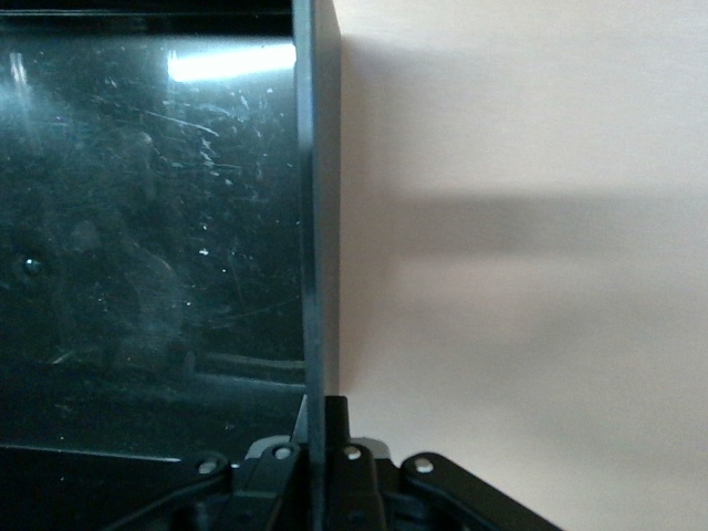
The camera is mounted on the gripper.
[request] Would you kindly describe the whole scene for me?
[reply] A dark, glossy container with a scratched inner surface fills the left side, with a bright light reflected in it. To the right is a plain, pale surface with soft shadows across it. Black gripper parts with silver screws reach in from the bottom, around the container's edge.
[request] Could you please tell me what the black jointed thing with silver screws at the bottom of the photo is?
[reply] A robot gripper
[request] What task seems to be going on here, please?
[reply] Gripping a dark container's edge
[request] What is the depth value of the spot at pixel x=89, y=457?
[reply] 23.2 centimetres
